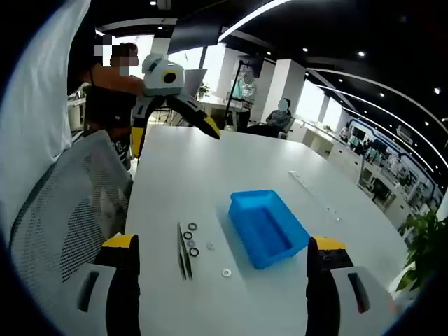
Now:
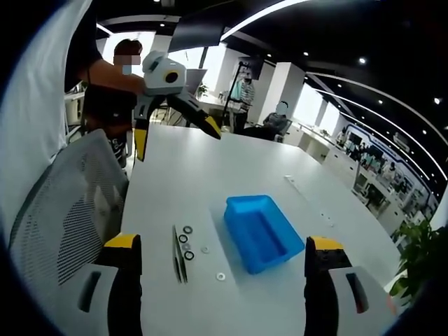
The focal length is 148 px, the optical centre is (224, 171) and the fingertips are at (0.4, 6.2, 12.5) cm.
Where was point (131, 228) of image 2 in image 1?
[136, 229]
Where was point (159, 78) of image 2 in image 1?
[158, 78]
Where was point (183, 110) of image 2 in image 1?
[182, 110]
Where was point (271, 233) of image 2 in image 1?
[277, 228]
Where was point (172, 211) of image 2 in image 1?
[176, 209]
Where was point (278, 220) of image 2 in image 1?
[284, 215]
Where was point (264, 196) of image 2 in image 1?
[270, 191]
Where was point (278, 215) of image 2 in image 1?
[284, 210]
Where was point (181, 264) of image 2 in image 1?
[186, 261]
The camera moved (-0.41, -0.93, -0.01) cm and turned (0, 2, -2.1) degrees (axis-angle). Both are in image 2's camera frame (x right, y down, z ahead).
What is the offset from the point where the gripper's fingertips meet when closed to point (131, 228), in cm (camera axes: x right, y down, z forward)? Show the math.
In image 1: (136, 229)
Lens distortion: too large to triangulate
Depth ≈ 22.9 cm
Right of the camera ≈ -17.9 cm
Down from the camera ≈ 11.0 cm
Offset = (right, down, depth) - fingertips = (-17.9, 11.0, 22.9) - (0.4, 6.2, 12.5) = (-18.3, 4.8, 10.4) cm
Between the fingers? no
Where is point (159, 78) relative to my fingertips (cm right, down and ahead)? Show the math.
In image 1: (158, 78)
Lens distortion: too large to triangulate
Depth ≈ 19.7 cm
Right of the camera ≈ -11.0 cm
Down from the camera ≈ -15.8 cm
Offset = (right, down, depth) - fingertips = (-11.0, -15.8, 19.7) - (0.4, 6.2, 12.5) = (-11.4, -22.0, 7.2) cm
Between the fingers? no
